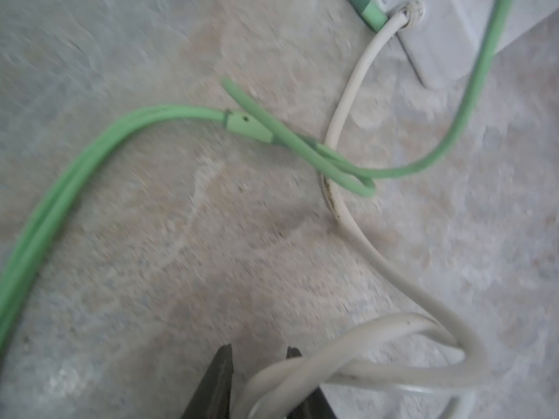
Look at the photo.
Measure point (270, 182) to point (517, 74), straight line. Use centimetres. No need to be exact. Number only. 20
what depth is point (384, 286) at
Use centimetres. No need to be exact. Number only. 13
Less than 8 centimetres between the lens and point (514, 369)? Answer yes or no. No.
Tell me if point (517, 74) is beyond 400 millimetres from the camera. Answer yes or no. No.
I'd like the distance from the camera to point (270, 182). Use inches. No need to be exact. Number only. 4
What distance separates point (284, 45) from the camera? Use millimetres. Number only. 122
